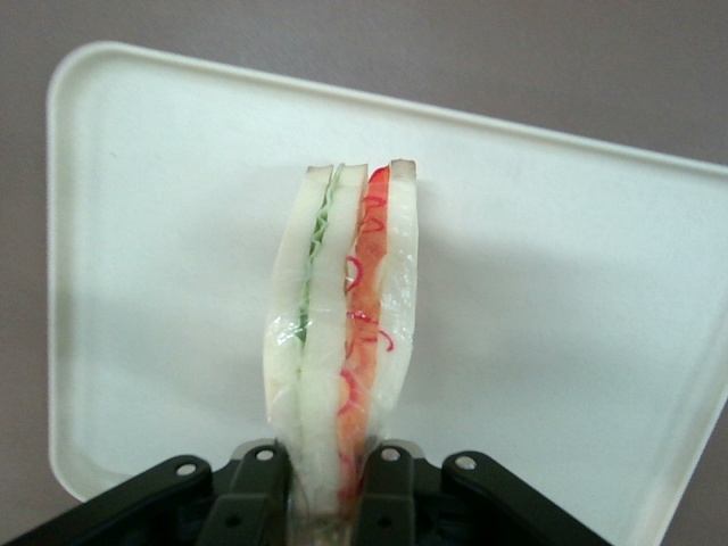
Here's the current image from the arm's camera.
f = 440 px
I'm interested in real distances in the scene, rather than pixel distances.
Distance, the spot at 354,356 to the spot at 622,377? -> My estimate is 198 millimeters.
Determine whether the spot at 622,377 is positioned farther from the camera than the spot at 354,356. -> Yep
How far does the camera sit from the spot at 287,77? -> It's roughly 216 millimeters from the lens.
